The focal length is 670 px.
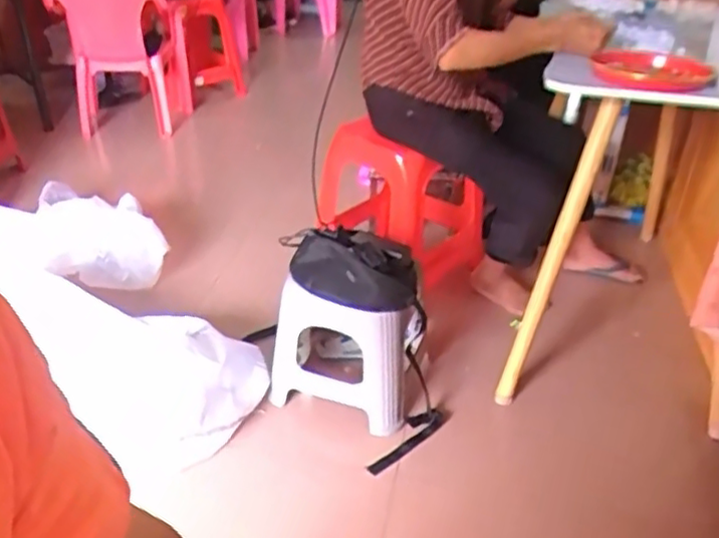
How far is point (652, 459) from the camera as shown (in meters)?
1.43

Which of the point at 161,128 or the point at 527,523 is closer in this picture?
the point at 527,523

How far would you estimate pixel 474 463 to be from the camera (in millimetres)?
1456

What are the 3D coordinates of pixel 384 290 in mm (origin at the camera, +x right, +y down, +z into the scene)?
(48, 42, 1311)

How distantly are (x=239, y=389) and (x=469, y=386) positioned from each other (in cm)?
52.7

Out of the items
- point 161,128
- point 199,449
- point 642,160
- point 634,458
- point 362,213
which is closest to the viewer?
point 199,449

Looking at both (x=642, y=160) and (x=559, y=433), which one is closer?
(x=559, y=433)

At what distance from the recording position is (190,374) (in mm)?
1338

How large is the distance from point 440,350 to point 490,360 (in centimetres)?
12.3

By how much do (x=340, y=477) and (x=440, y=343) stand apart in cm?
42.7

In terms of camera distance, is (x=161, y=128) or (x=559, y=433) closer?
(x=559, y=433)

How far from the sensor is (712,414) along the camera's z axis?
154.5 centimetres

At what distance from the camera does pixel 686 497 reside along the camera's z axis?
4.365ft

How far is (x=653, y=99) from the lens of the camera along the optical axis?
114.8 cm

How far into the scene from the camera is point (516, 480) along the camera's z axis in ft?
4.75

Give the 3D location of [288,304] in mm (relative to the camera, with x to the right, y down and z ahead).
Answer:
(-151, 76, 1430)

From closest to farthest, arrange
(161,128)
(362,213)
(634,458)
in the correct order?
(634,458) < (362,213) < (161,128)

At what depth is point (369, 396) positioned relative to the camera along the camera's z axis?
1401 millimetres

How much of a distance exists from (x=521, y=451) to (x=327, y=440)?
0.43 meters

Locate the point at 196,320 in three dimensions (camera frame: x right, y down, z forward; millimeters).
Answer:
(-355, 113, 1460)

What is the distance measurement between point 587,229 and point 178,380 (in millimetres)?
1526

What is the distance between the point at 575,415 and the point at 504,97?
0.75m

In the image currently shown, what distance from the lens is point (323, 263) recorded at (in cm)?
134.1
